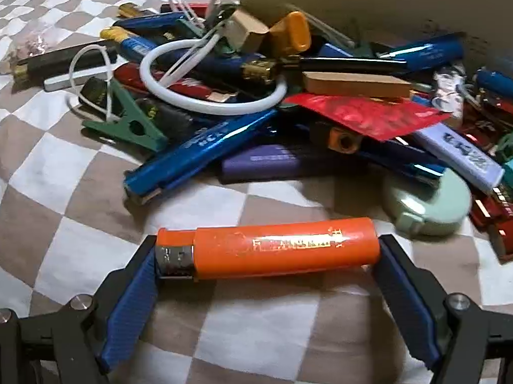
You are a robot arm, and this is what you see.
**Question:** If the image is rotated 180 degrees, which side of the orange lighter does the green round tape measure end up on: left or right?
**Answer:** left

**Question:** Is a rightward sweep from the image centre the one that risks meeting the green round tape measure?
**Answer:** yes

